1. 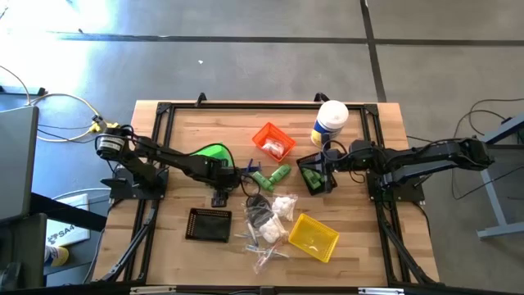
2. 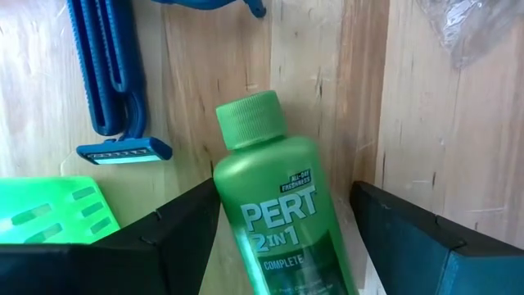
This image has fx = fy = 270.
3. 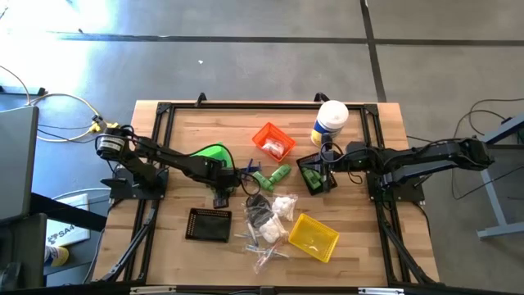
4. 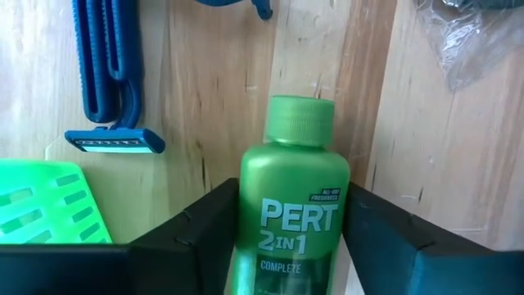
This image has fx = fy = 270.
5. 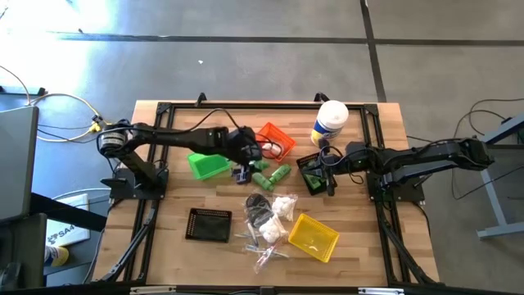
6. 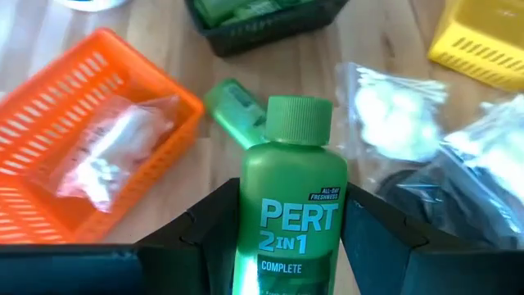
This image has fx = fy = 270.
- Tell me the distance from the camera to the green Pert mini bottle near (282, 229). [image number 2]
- The camera is 0.085 metres from the green Pert mini bottle near (282, 229).
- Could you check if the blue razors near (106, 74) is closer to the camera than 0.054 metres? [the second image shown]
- no
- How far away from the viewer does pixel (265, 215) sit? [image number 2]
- 0.084 metres from the camera.
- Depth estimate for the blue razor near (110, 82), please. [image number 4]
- Its depth is about 0.102 metres.
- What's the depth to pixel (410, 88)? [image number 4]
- It's about 0.105 metres away.
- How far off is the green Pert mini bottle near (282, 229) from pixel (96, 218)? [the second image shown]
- 0.076 metres
